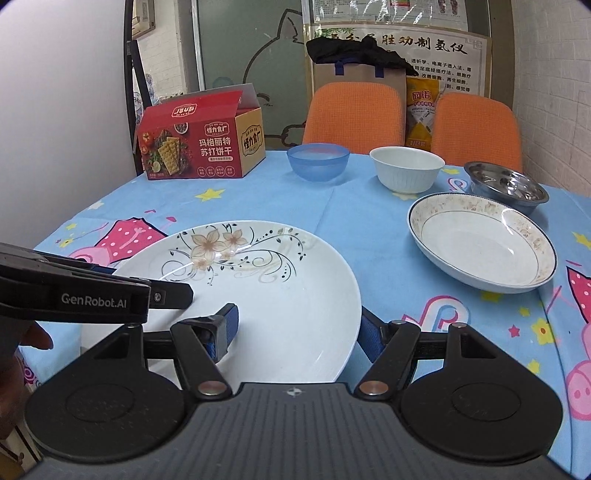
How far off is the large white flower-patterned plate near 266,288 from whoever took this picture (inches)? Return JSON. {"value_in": 7.0}
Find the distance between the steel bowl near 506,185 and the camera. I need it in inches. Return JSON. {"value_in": 13.3}
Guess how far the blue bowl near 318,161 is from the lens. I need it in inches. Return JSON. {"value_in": 15.3}
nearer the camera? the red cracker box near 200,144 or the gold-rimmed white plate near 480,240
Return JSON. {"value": "gold-rimmed white plate"}
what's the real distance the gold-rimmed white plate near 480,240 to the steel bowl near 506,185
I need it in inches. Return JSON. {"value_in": 6.5}
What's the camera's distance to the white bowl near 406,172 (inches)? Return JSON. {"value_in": 13.4}
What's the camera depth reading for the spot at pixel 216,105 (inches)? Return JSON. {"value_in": 16.7}
